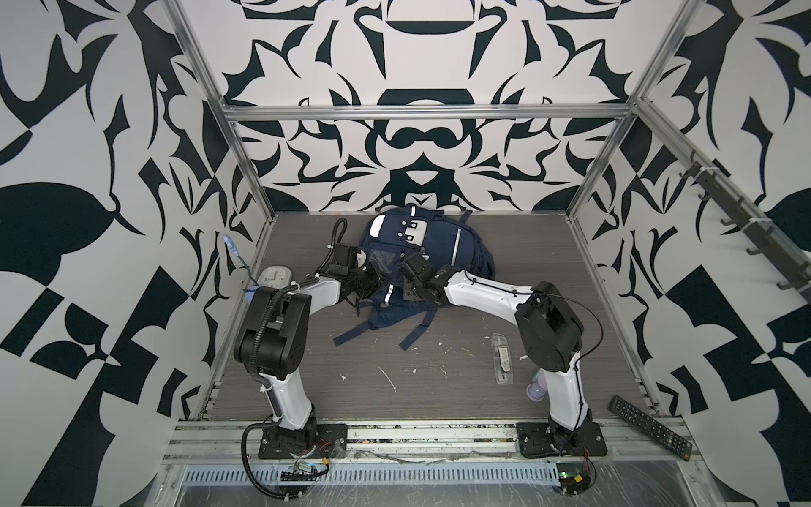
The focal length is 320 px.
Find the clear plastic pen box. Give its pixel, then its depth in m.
(503, 367), 0.854 m
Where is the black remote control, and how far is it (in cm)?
(660, 433), 75.5 cm
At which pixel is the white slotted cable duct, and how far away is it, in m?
(354, 474), 0.715 m
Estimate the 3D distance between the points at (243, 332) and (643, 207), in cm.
105.4
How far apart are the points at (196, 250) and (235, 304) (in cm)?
25.0
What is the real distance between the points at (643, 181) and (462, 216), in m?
0.57
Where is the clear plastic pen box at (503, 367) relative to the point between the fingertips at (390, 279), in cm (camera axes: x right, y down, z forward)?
30.8, 22.4, -11.9
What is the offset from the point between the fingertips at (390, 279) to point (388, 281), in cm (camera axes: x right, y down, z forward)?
-0.3, 0.3, -2.1
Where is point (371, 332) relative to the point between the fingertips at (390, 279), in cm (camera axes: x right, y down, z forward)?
-5.0, 14.9, -4.6
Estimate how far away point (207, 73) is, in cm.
86.2
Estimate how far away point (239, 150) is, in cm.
103.6
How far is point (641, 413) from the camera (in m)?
0.78
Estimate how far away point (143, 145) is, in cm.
69.7
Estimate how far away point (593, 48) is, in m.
0.84
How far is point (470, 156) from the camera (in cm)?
110.4
